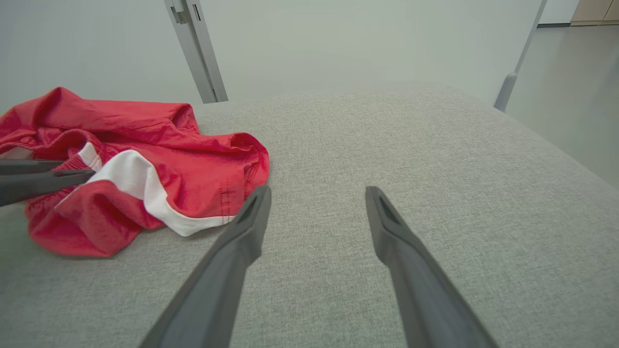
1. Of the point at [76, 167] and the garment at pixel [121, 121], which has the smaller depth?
the point at [76, 167]
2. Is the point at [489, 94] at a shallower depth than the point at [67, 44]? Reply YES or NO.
NO
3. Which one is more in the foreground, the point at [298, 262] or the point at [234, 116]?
the point at [298, 262]
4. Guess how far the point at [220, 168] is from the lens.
233 mm
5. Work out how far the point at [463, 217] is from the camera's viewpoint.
193 mm
